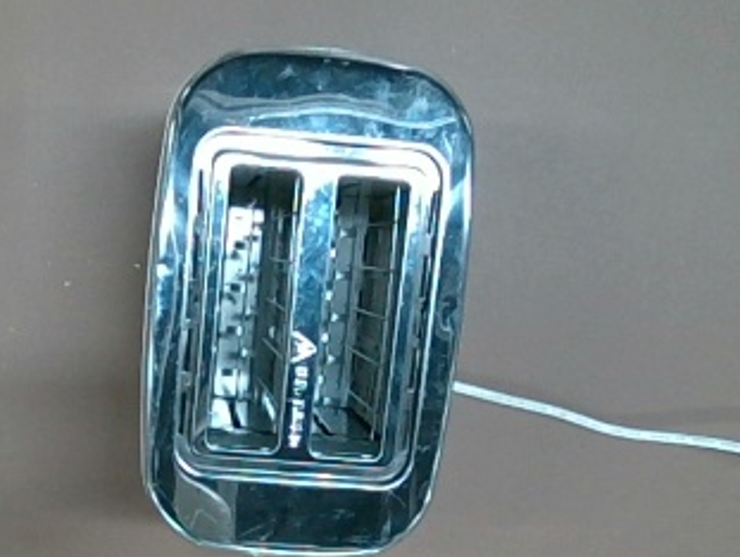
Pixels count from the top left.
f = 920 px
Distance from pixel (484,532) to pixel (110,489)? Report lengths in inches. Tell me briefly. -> About 10.6 inches, straight-line.
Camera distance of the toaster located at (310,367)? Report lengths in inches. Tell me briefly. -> Around 17.8 inches.
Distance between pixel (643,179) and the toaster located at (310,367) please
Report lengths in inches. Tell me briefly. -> About 12.9 inches, straight-line.
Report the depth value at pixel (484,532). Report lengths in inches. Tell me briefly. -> About 26.2 inches from the camera.
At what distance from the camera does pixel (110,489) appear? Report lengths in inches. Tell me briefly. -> Roughly 24.1 inches.
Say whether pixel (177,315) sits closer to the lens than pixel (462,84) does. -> Yes.
